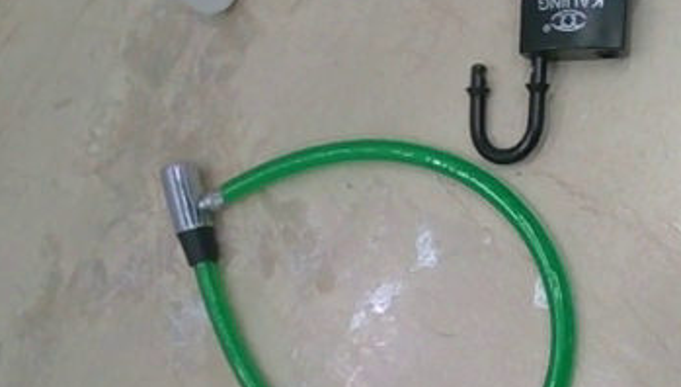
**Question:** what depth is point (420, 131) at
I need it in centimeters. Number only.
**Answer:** 45.7

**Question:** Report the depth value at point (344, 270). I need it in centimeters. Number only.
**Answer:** 46.7

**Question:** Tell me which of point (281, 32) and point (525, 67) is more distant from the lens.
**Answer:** point (281, 32)

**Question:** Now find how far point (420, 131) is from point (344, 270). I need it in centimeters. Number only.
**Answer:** 8.6

